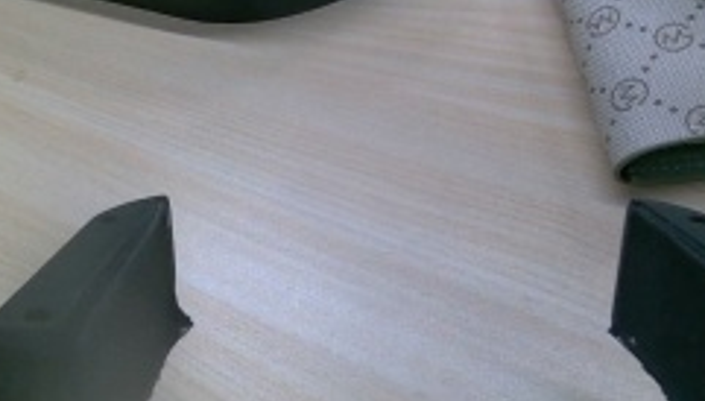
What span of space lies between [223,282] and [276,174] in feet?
0.117

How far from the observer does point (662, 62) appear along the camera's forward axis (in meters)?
0.152

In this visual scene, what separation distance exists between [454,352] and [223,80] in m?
0.120

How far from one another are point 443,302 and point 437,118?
5.7 centimetres

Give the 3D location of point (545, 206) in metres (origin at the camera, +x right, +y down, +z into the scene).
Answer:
(0.049, 0.001, 0.163)

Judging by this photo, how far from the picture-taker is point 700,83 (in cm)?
14.7

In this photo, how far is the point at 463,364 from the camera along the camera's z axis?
147mm

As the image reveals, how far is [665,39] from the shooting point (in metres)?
0.155

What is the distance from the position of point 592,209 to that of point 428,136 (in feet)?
0.160

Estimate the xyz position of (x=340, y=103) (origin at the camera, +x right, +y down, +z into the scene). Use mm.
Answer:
(-4, -30, 195)

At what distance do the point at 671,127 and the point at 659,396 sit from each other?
0.194 ft

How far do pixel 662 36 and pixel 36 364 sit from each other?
0.152m

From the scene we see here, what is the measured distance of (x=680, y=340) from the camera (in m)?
0.085

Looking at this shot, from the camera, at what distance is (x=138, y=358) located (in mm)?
84

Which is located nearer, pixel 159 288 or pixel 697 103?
pixel 159 288

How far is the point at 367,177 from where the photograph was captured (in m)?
0.179

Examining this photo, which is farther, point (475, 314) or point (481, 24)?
point (481, 24)

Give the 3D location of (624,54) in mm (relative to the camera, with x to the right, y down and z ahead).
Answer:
(67, -36, 157)

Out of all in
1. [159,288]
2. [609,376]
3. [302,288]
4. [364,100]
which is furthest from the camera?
[364,100]

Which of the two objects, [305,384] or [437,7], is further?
[437,7]

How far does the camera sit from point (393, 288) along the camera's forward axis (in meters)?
0.160

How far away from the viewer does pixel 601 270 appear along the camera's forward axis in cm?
15.1

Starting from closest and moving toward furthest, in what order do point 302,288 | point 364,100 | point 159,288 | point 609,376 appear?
point 159,288
point 609,376
point 302,288
point 364,100
